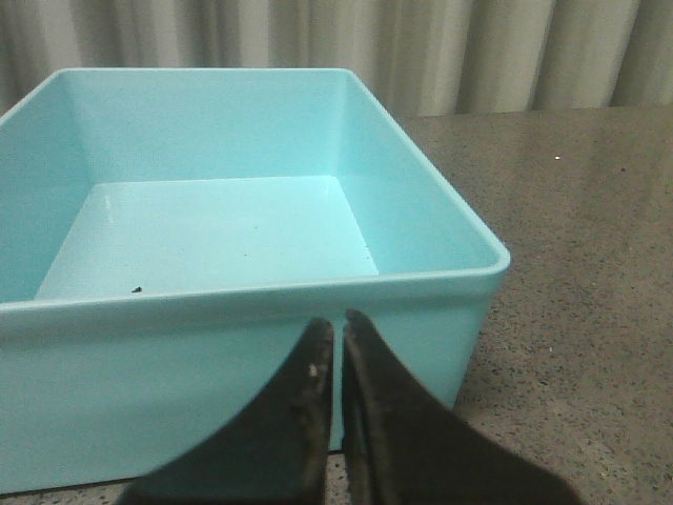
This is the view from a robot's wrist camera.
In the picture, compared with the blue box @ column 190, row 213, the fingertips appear lower.
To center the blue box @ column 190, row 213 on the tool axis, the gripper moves 0.115 m to the left and 0.063 m down.
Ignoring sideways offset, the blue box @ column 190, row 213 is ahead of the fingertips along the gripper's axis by 0.308 m.
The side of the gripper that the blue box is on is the left.
